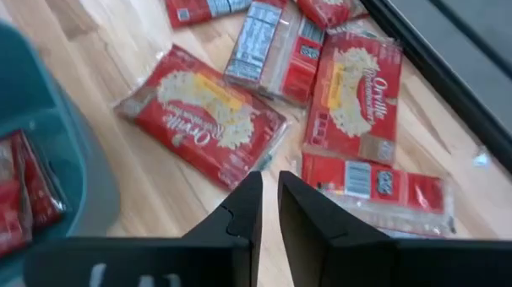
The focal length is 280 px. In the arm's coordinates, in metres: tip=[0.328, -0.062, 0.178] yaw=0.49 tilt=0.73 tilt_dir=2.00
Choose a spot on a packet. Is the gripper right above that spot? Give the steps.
Packet: at (197, 1)
Going straight down, the gripper lands at: (245, 219)
Offset right in the image: about -0.064 m
Offset up in the image: about 0.262 m
Image right, in the arm's axes = (cos(yaw), sin(yaw)) = (cos(0.49), sin(0.49)) = (0.882, 0.471)
Image up, in the arm's axes = (-sin(yaw), cos(yaw)) = (-0.471, 0.882)
Move = offset right * image right + offset up * image up = -0.064 * (0.882, 0.471) + 0.262 * (-0.471, 0.882) = (-0.180, 0.201) m
Goal = tip + move = (0.328, -0.062) + (-0.180, 0.201) = (0.148, 0.139) m
Distance to move = sqrt((-0.180)^2 + 0.201^2) = 0.270 m
Lined up (within 0.02 m)? 0.270 >= 0.02, so no
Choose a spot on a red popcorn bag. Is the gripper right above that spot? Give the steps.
Red popcorn bag: at (214, 125)
Going straight down, the gripper lands at: (245, 219)
Offset right in the image: about -0.036 m
Offset up in the image: about 0.095 m
Image right, in the arm's axes = (cos(yaw), sin(yaw)) = (cos(0.49), sin(0.49)) = (0.882, 0.471)
Image up, in the arm's axes = (-sin(yaw), cos(yaw)) = (-0.471, 0.882)
Move = offset right * image right + offset up * image up = -0.036 * (0.882, 0.471) + 0.095 * (-0.471, 0.882) = (-0.076, 0.067) m
Goal = tip + move = (0.328, -0.062) + (-0.076, 0.067) = (0.252, 0.005) m
Distance to move = sqrt((-0.076)^2 + 0.067^2) = 0.101 m
Lined up (within 0.02 m)? 0.101 >= 0.02, so no
